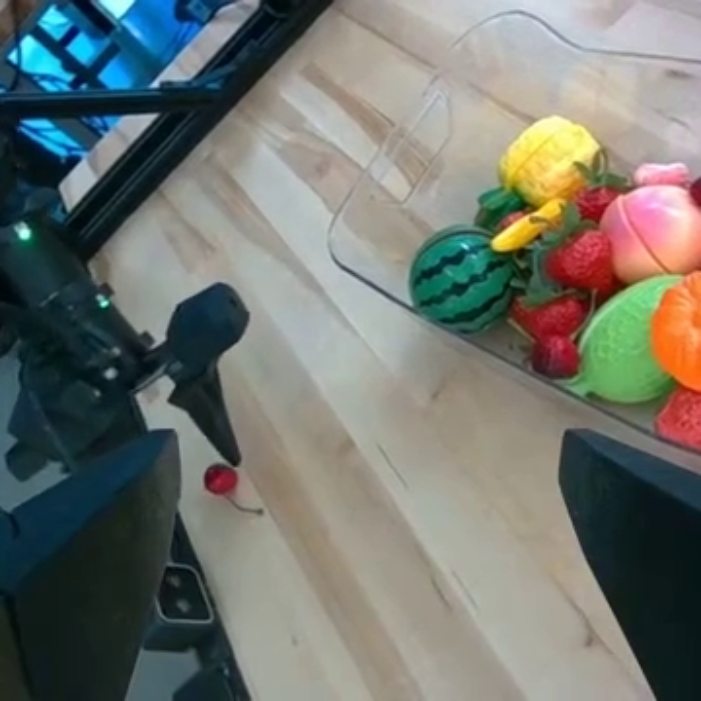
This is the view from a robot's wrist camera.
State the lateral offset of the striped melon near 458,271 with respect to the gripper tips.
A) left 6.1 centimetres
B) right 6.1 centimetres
B)
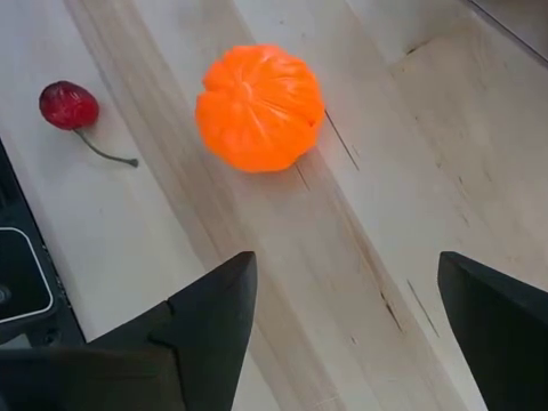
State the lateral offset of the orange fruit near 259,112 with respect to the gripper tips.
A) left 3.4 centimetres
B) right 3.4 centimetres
A)
